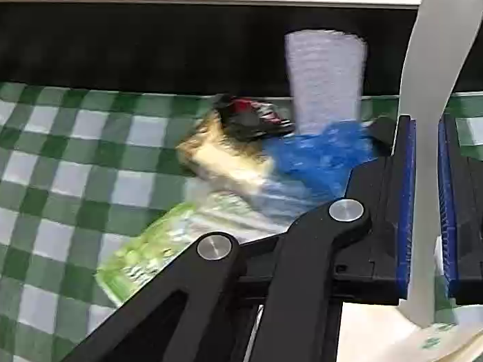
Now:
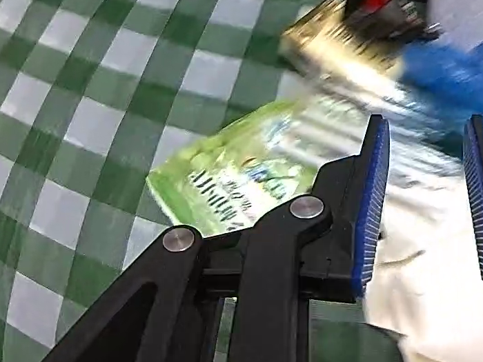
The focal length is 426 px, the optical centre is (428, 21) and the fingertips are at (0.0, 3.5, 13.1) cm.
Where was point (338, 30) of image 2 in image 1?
[220, 138]
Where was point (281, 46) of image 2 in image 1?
[179, 158]
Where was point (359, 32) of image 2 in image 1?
[234, 137]
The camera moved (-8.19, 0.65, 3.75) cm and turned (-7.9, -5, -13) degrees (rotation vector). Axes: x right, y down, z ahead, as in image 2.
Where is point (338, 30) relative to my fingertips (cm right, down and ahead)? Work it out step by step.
Same point in image 1: (220, 138)
Lens distortion: too large to triangulate
Estimated depth ≈ 25.6 cm
Right of the camera = (x − centre x) × depth / focal length = (338 − 428) × 25.6 / 426 = -5.4 cm
Down from the camera = (y − centre y) × depth / focal length = (30 − 21) × 25.6 / 426 = 0.5 cm
Offset = (right, down, depth) − fingertips = (-5.4, 0.5, 25.6) − (0.0, 3.5, 13.1) = (-5.4, -3.0, 12.5) cm
Between the fingers? no
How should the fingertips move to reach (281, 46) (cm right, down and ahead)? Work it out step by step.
Same point in image 1: (179, 158)
Lens distortion: too large to triangulate
Estimated depth ≈ 24.9 cm
Right of the camera ≈ -9.0 cm
Down from the camera ≈ 1.5 cm
Offset = (right, down, depth) − fingertips = (-9.0, 1.5, 24.9) − (0.0, 3.5, 13.1) = (-9.0, -2.0, 11.8) cm
Between the fingers? no
